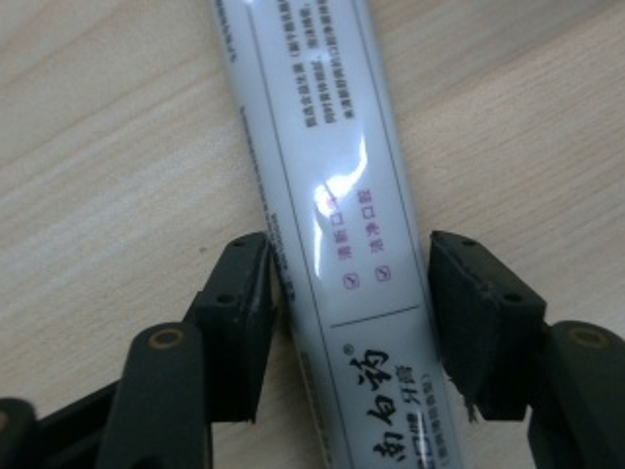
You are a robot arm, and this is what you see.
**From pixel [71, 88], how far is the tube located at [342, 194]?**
0.082 metres.

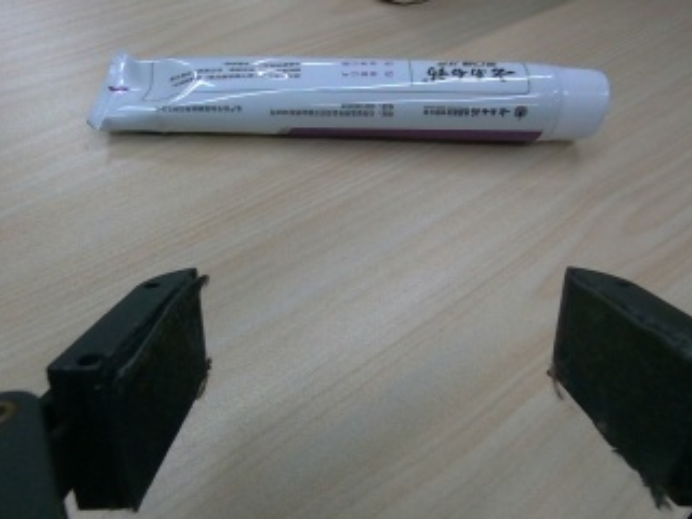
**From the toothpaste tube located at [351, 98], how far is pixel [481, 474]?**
0.133 metres.

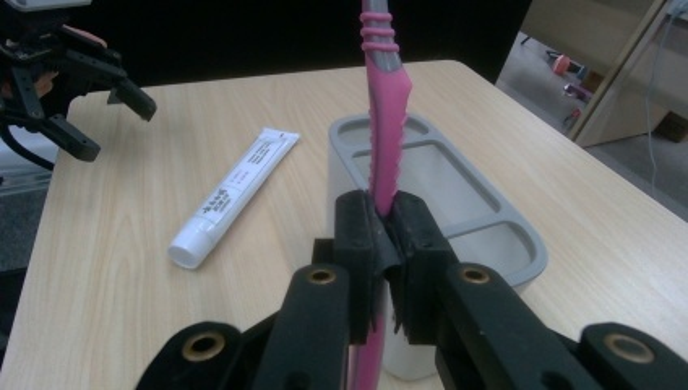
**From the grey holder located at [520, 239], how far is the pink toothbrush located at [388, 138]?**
0.135 metres.

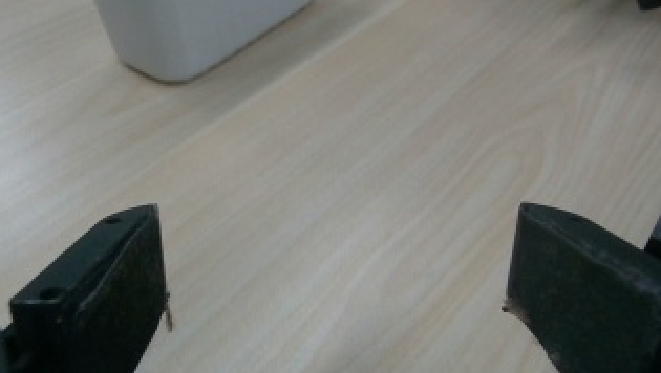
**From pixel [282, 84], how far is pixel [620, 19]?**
0.238 metres.

